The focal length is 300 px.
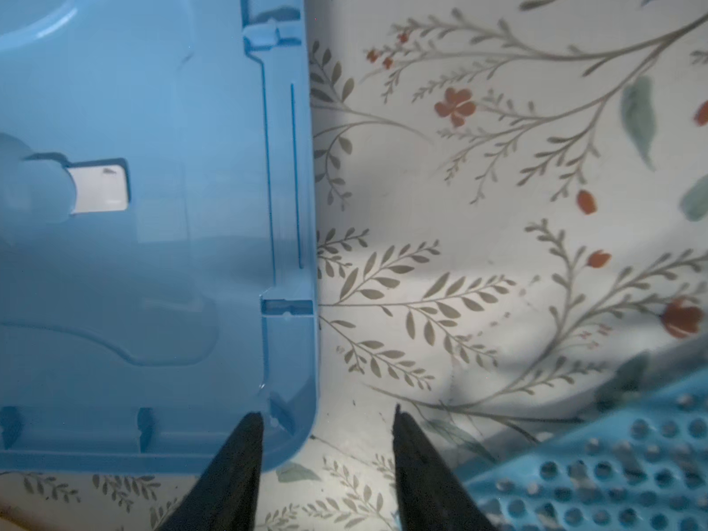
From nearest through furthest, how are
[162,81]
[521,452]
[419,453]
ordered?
1. [419,453]
2. [162,81]
3. [521,452]

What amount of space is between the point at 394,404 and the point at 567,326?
8.4cm

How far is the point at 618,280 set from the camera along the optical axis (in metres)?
0.14

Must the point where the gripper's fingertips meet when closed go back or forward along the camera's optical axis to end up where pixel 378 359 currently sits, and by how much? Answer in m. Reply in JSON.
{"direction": "forward", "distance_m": 0.048}

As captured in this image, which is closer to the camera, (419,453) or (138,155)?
(419,453)

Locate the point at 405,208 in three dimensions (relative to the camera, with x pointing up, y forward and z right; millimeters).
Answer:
(24, 133, 22)

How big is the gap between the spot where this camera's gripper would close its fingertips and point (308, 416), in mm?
49

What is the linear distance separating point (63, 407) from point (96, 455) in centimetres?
3.0

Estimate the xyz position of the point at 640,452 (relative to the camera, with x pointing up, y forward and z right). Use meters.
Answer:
(-0.072, 0.136, 0.117)

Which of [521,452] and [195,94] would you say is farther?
[521,452]

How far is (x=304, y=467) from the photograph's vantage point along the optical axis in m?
0.15

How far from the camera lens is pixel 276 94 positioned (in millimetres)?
119

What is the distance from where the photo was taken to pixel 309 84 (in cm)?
12.0

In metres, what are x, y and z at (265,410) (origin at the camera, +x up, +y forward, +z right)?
(-0.065, 0.140, -0.043)

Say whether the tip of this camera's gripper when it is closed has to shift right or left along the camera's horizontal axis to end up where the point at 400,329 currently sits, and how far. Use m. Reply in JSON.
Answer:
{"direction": "right", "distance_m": 0.030}

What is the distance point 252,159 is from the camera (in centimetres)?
12.3

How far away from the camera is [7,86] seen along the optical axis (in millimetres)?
118

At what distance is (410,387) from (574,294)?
0.266 feet

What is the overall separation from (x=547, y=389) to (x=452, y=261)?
70 mm

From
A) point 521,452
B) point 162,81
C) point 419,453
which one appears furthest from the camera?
point 521,452

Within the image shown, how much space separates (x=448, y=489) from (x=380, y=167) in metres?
0.11

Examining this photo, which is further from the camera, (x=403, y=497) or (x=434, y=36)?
(x=434, y=36)

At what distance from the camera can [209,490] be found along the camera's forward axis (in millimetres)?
62

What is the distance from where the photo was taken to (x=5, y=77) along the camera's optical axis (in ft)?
0.39

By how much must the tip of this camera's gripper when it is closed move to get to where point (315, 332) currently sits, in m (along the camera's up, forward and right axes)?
(0.020, 0.039, -0.008)

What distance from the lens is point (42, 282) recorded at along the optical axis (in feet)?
0.43

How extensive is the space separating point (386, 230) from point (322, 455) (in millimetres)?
109
